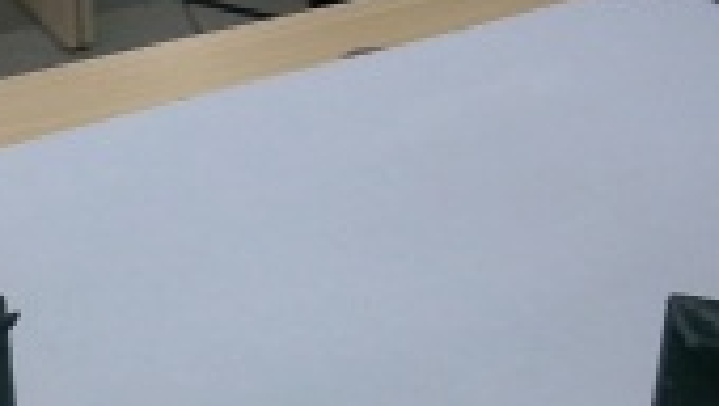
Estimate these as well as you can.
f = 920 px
**Question:** What's the depth to point (704, 268)?
(A) 21.4 cm (B) 42.6 cm
**Answer:** (B) 42.6 cm

**Question:** Please tell me the depth of point (86, 167) as seen from the camera.
(A) 43.2 cm (B) 103.2 cm (C) 27.9 cm (D) 66.7 cm
**Answer:** (A) 43.2 cm

**Question:** Depth check: which is nearer the camera, point (573, 213) or point (590, 48)?
(A) point (573, 213) (B) point (590, 48)
**Answer:** (A) point (573, 213)

**Question:** Where along the depth axis is point (52, 27), counting from the camera?
(A) 99.1 cm (B) 184.0 cm
**Answer:** (B) 184.0 cm

**Question:** Estimate how far from the lens point (323, 264) is.
(A) 15.5 cm (B) 24.7 cm (C) 39.6 cm (D) 63.3 cm
**Answer:** (C) 39.6 cm

**Question:** Estimate depth: point (120, 255).
(A) 77.3 cm (B) 38.4 cm
**Answer:** (B) 38.4 cm

**Question:** Can you measure point (573, 213) to point (120, 255)?
(A) 21.2 cm (B) 11.4 cm
**Answer:** (A) 21.2 cm

